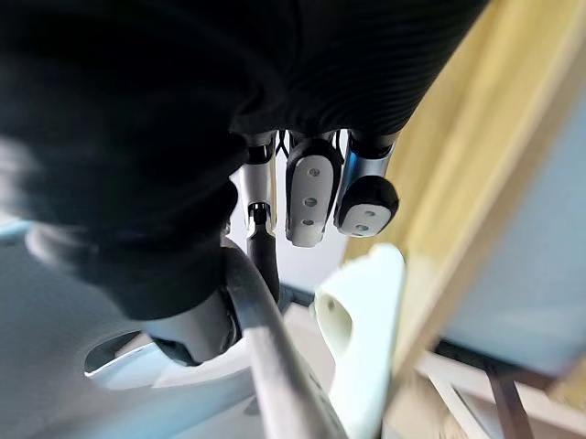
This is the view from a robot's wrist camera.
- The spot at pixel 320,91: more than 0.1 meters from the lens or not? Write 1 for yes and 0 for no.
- 0
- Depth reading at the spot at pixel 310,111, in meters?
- about 0.068 meters
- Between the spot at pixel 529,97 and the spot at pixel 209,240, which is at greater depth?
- the spot at pixel 529,97
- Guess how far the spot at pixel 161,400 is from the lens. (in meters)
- about 0.081 meters
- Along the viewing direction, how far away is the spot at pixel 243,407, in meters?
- about 0.078 meters
